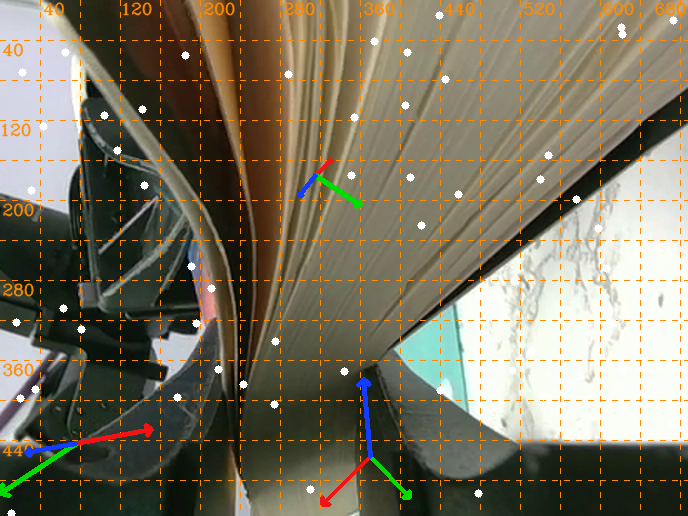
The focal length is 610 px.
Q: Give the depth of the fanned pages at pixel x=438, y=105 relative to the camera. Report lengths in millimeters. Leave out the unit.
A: 84
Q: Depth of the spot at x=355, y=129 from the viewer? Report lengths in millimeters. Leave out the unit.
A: 82
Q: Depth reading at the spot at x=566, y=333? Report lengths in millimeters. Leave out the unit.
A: 377
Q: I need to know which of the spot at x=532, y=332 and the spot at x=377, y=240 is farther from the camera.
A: spot at x=532, y=332
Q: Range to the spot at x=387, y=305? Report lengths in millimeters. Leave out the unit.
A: 106
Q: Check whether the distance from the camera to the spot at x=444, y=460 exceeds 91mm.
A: No.
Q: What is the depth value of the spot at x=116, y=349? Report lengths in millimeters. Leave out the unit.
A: 343
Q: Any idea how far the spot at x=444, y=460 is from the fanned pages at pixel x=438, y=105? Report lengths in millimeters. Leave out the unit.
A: 46
